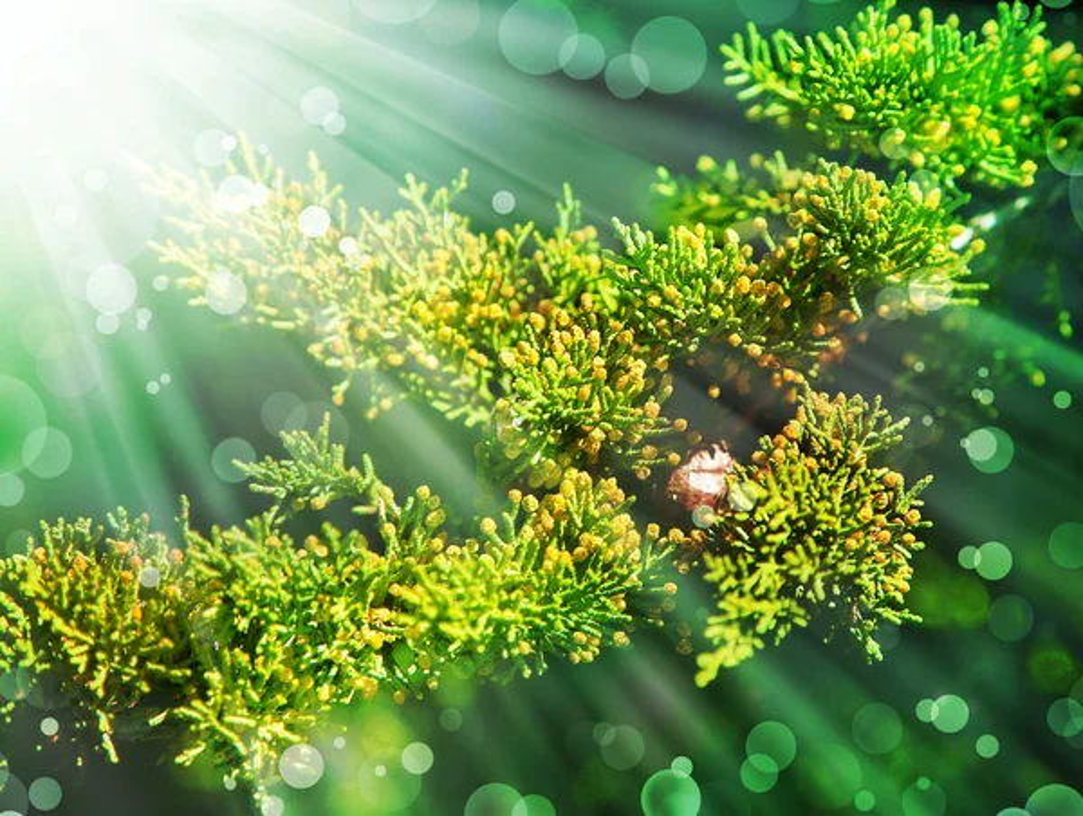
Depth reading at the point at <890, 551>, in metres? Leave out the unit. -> 0.231
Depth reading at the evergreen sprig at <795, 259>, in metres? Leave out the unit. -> 0.237
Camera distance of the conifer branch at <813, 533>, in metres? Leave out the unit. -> 0.224
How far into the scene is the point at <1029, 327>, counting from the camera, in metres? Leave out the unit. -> 0.244
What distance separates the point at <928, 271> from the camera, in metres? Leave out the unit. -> 0.232
